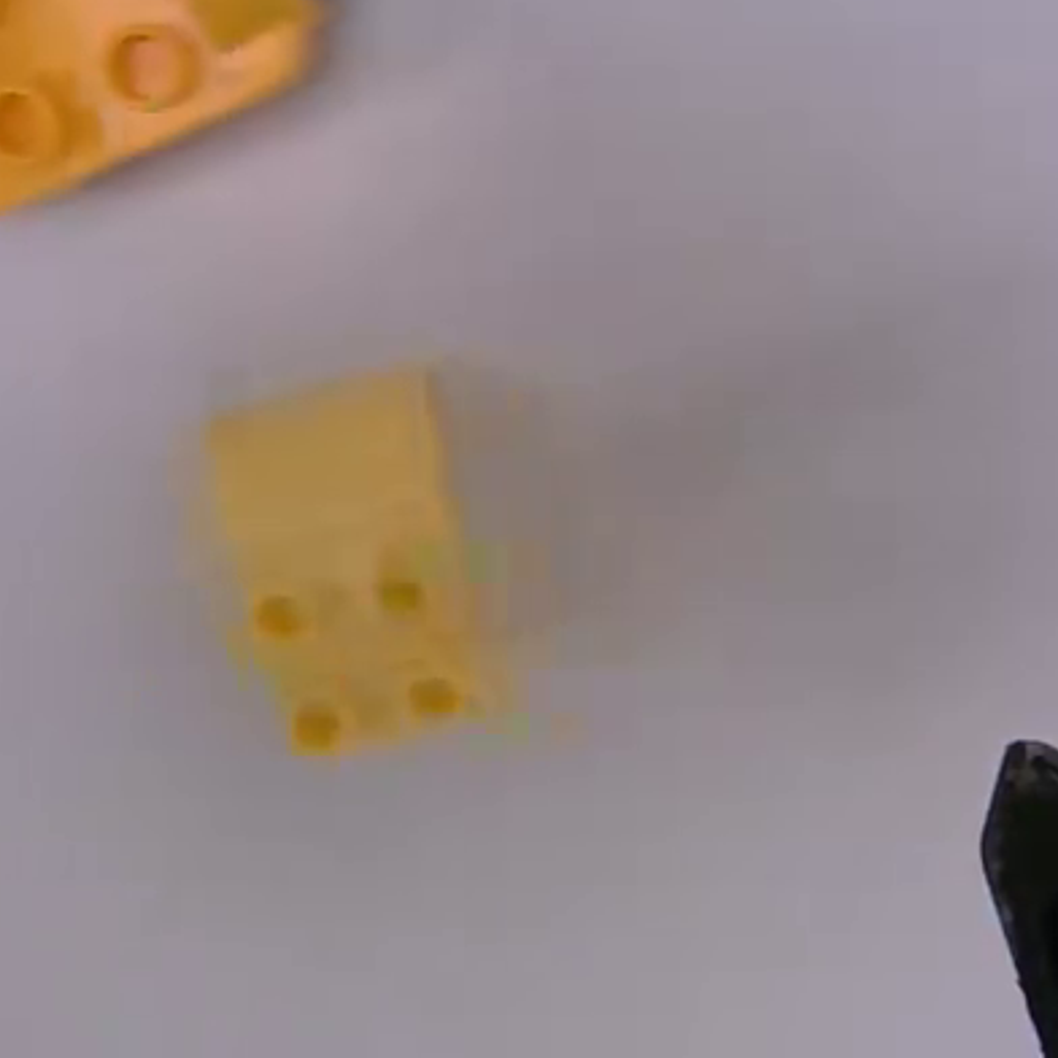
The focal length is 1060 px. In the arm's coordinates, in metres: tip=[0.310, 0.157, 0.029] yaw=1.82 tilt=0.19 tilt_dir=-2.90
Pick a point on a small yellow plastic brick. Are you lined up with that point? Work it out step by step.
Small yellow plastic brick: at (336, 557)
Where the gripper would land: (475, 592)
Error right in the image ≈ -0.018 m
Error up in the image ≈ 0.006 m
Image right, in the arm's axes = (cos(yaw), sin(yaw)) = (cos(1.82), sin(1.82)) = (-0.247, 0.969)
Image up, in the arm's axes = (-sin(yaw), cos(yaw)) = (-0.969, -0.247)
Move = error right × image right + error up × image up = -0.018 × (-0.247, 0.969) + 0.006 × (-0.969, -0.247) = (-0.001, -0.019) m
Goal = tip + move = (0.310, 0.157) + (-0.001, -0.019) = (0.309, 0.138) m
Distance to move = √((-0.001)² + (-0.019)²) = 0.019 m
Lined up (within 0.02 m)? 0.019 < 0.02, so yes
